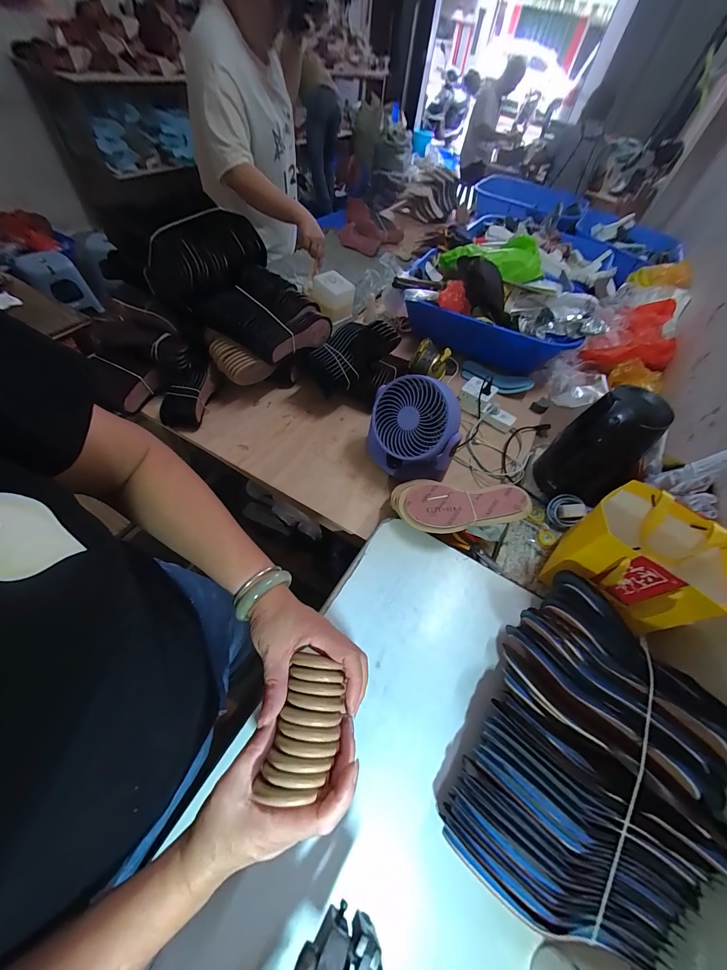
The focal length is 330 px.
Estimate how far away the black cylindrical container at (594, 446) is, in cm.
67.3
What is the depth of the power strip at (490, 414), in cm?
93.4
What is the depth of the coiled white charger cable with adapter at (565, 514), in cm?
70.9
